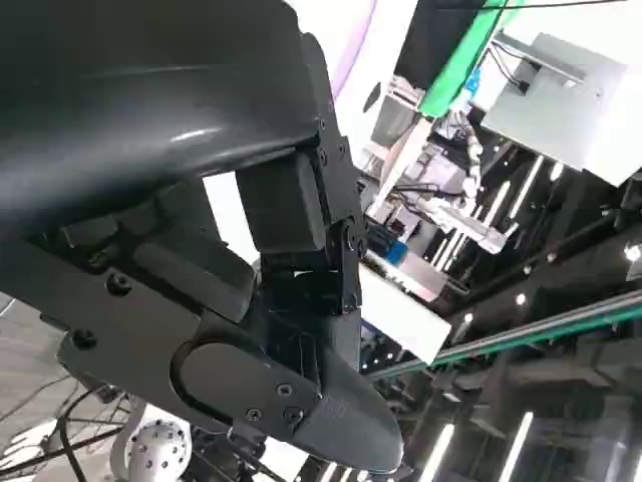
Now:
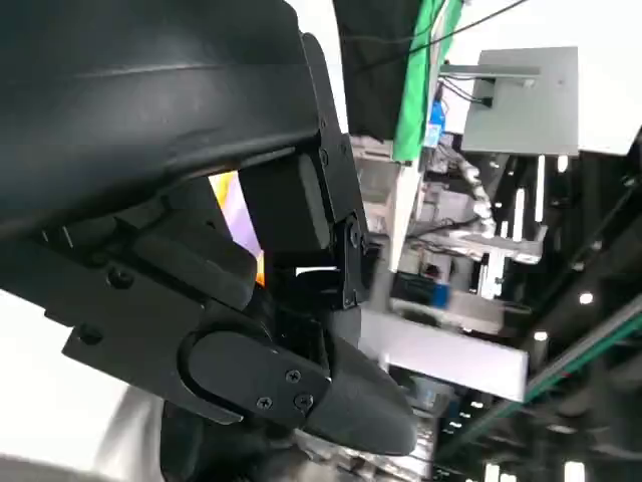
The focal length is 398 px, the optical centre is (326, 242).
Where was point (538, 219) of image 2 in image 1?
[511, 214]
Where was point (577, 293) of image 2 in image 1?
[514, 292]
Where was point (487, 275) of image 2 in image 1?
[445, 248]
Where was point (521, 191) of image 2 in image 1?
[507, 183]
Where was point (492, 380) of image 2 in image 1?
[413, 339]
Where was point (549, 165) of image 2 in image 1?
[543, 168]
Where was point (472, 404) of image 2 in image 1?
[387, 353]
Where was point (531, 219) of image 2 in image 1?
[505, 212]
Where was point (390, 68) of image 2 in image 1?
[456, 17]
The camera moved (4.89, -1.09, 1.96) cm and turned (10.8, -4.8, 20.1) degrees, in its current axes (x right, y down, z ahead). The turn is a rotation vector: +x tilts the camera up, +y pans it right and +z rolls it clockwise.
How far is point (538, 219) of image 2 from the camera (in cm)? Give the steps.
Match in image 1: (511, 214)
Lens distortion: small
Corrected for the turn = (511, 214) rotated by (-10.8, 4.8, -20.1) degrees = (542, 218)
Parallax in x = 542 - 538 = 4 px, too small to triangulate
Depth ~ 500.8 cm
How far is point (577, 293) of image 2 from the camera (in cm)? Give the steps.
Match in image 1: (514, 292)
Lens distortion: small
Corrected for the turn = (514, 292) rotated by (-10.8, 4.8, -20.1) degrees = (582, 293)
Parallax in x = 582 - 577 = 5 px, too small to triangulate
Depth ~ 447.5 cm
